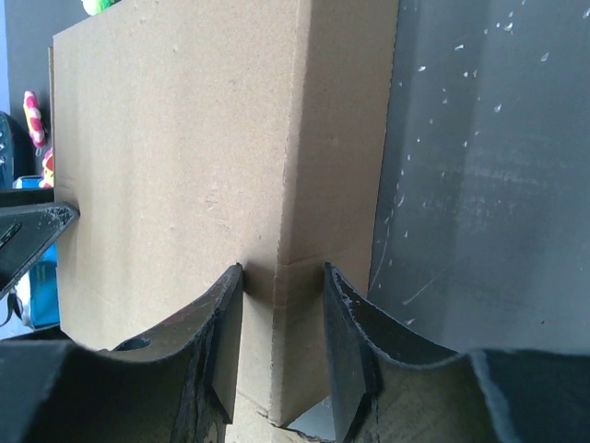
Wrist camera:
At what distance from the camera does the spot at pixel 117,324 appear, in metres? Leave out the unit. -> 0.234
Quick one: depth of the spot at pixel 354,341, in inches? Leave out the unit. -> 3.2
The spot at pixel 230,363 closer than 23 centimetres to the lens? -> Yes
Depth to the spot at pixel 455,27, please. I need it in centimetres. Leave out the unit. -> 14.3
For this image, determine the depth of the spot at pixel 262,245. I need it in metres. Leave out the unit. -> 0.137
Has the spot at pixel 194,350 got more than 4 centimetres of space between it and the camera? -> Yes
